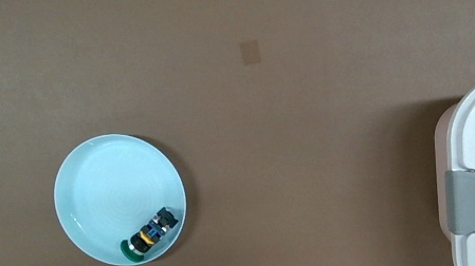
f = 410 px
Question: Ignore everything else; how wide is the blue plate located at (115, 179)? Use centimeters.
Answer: ~18.4 cm

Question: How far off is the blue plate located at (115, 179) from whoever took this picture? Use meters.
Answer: ~0.574 m

